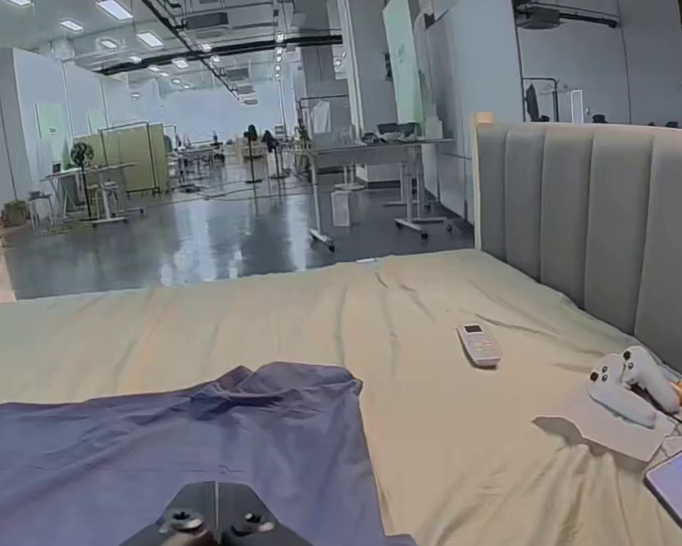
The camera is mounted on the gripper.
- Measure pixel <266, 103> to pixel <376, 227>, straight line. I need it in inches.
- My estimate is 168.0 inches.
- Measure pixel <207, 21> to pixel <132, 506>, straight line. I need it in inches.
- My estimate is 332.2 inches.
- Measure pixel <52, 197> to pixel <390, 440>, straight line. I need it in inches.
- My estimate is 273.4 inches.
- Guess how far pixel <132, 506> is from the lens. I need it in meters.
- Around 0.424 meters.
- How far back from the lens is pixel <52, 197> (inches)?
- Roughly 230.8 inches from the viewpoint.
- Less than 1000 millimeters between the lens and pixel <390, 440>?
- Yes
